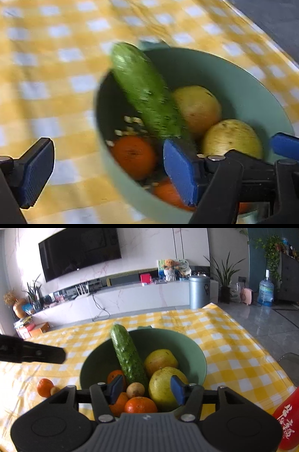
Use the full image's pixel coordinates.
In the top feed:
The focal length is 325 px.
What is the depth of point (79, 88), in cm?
39.1
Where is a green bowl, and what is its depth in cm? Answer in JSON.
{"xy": [250, 81], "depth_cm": 33.0}
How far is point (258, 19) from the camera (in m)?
1.481
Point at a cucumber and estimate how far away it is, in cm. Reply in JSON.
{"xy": [150, 94], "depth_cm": 28.0}
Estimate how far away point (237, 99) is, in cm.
34.4
